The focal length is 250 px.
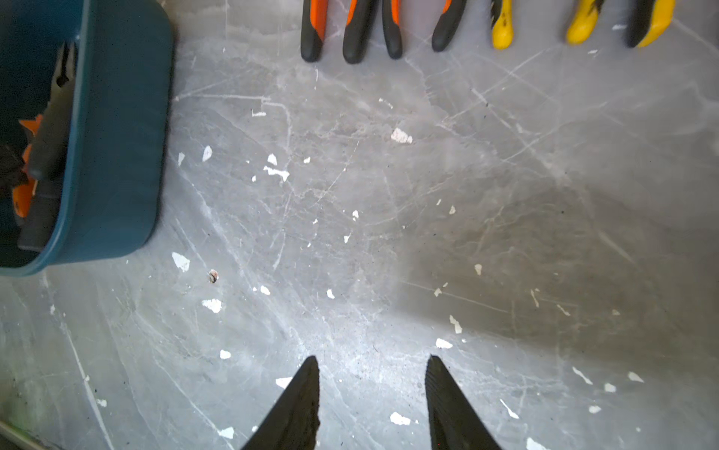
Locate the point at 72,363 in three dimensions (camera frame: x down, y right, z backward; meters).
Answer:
(0.124, -0.286, -0.244)

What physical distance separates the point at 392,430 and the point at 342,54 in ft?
0.78

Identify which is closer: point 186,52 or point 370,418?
point 370,418

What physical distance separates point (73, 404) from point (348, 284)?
11.78 inches

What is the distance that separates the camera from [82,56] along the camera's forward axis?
6.45 inches

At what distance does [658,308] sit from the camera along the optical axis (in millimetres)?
133

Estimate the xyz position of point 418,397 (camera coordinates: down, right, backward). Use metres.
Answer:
(0.101, 0.032, -0.161)

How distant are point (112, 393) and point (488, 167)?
36.1cm

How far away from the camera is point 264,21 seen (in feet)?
0.70

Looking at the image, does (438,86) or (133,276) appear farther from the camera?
(133,276)

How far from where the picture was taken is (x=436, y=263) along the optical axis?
0.16 meters

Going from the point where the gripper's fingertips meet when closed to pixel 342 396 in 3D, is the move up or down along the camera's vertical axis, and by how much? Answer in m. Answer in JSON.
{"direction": "down", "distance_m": 0.058}

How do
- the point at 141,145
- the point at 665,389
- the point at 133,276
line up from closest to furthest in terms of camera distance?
1. the point at 665,389
2. the point at 141,145
3. the point at 133,276

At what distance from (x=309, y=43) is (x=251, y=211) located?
0.410 ft

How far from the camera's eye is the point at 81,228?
0.17 metres

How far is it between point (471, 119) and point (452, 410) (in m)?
0.15

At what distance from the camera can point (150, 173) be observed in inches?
8.39

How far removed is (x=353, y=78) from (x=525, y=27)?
0.11 metres

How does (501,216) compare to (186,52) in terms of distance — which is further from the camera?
(186,52)

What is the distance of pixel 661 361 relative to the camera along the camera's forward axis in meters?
0.13

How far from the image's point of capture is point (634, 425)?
0.433ft

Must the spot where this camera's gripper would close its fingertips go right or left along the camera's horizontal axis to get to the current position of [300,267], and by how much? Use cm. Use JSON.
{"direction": "left", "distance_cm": 5.0}

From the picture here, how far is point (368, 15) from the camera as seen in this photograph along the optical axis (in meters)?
0.17

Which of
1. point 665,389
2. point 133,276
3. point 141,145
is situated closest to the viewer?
point 665,389

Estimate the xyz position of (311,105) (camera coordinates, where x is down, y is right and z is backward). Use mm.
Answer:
(-87, -43, -196)

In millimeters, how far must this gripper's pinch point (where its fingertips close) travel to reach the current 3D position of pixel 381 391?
88

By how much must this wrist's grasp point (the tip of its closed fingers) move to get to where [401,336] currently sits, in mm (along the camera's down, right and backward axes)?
(17, 22, -71)
